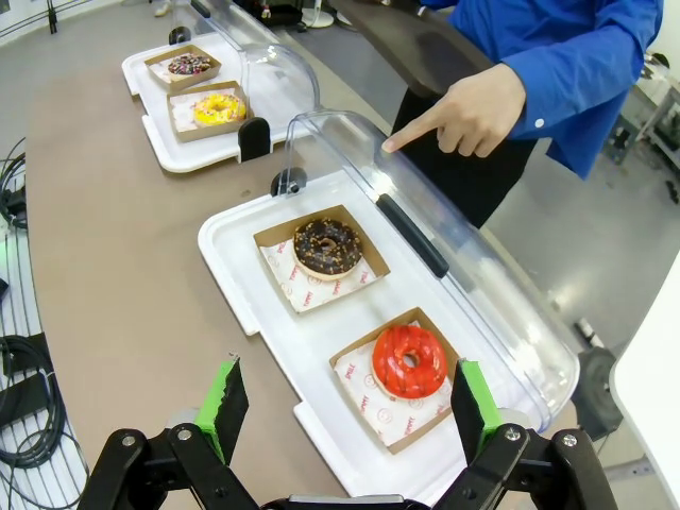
(1) Along the viewing direction, how far away is pixel column 73, row 346?
Solution: approximately 40.2 centimetres
(2) Tell me which of pixel column 329, row 199 and pixel column 342, row 164 sits nearer to the lens.
Solution: pixel column 342, row 164
(3) If I drew a straight line from pixel column 403, row 440 to pixel column 342, row 164, how long would it be?
Solution: approximately 31.2 centimetres
(4) Which is further off, pixel column 111, row 454 or pixel column 402, row 291?
Solution: pixel column 402, row 291
(5) How far from pixel column 73, row 346 is pixel column 402, row 291?
Solution: approximately 44.8 centimetres
(6) In this picture, how far from the camera is pixel column 288, row 21?
Solution: approximately 276.9 centimetres
(7) please estimate depth for pixel column 403, row 440
Solution: approximately 40.5 centimetres
